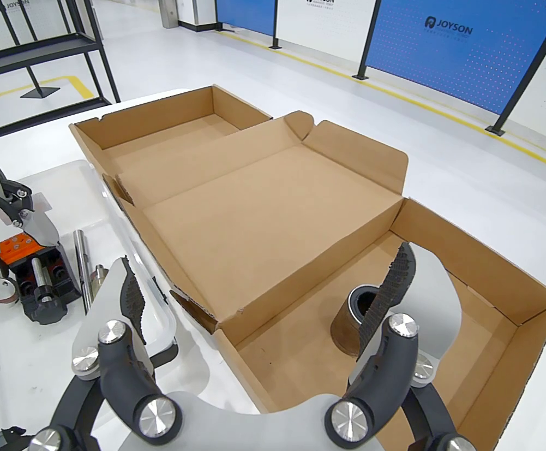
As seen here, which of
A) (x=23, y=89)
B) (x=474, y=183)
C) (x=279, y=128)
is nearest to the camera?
(x=279, y=128)

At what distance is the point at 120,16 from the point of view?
13.899 ft

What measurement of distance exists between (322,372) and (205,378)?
0.12 m

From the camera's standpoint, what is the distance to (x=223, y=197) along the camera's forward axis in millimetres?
374

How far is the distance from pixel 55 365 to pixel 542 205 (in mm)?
2373

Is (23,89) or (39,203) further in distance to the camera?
(23,89)

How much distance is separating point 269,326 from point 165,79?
3.08 m

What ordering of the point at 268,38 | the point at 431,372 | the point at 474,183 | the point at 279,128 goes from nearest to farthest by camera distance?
the point at 431,372 < the point at 279,128 < the point at 474,183 < the point at 268,38

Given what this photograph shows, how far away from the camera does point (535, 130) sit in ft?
6.88

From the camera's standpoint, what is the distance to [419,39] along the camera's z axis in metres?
2.45

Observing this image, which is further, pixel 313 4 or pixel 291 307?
pixel 313 4

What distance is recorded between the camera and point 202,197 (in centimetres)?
37.3

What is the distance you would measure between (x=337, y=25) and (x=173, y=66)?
73.41 inches

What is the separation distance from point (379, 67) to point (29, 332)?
3.40m

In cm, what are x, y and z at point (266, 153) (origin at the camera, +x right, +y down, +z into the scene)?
(-1.9, -12.1, 45.9)

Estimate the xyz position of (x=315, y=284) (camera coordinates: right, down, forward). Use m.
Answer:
(0.048, 0.077, 0.335)

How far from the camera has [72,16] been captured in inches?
123.50

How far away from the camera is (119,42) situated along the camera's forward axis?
3.58 m

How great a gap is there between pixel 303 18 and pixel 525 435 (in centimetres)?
392.4

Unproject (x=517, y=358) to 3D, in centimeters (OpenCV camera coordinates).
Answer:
(26.2, 14.3, 26.4)

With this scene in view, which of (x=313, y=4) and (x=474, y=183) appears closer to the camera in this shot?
(x=474, y=183)

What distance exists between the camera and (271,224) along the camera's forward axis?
33.6 centimetres

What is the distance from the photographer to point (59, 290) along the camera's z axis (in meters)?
0.30
